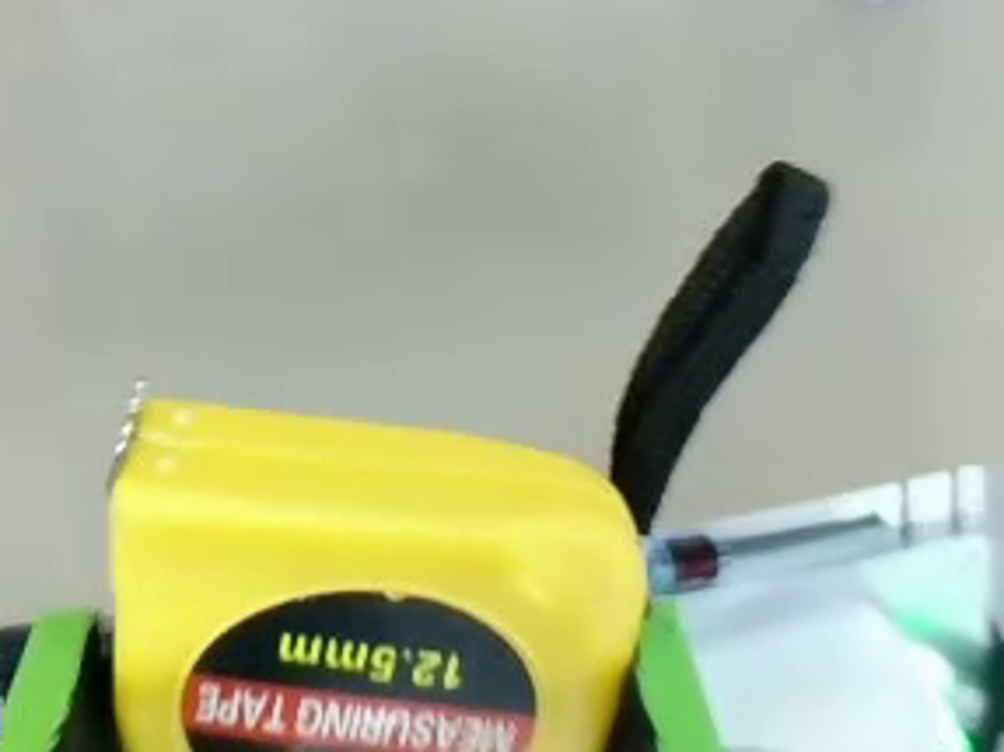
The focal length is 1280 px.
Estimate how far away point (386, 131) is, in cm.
42.9
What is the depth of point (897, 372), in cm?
42.8
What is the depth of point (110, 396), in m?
0.480
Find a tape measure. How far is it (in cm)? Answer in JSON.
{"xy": [376, 624], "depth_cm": 11.5}
